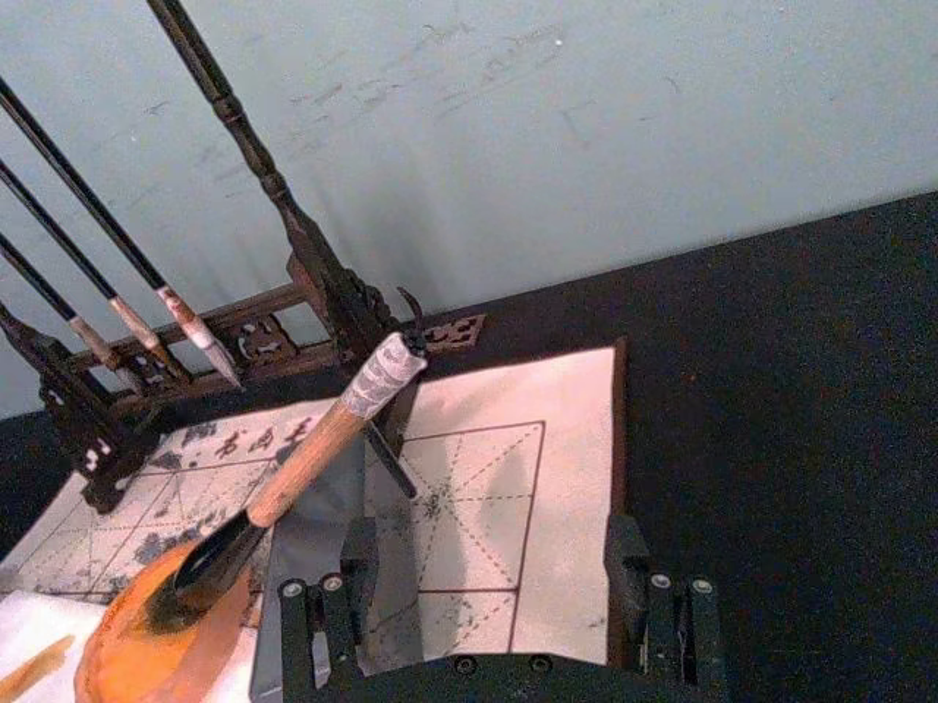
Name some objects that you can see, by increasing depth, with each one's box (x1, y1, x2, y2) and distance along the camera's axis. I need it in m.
large calligraphy brush: [75, 332, 426, 703], 0.276 m
large calligraphy brush: [0, 160, 189, 381], 0.362 m
large calligraphy brush: [0, 233, 145, 395], 0.377 m
dark wooden brush stand: [0, 0, 484, 513], 0.441 m

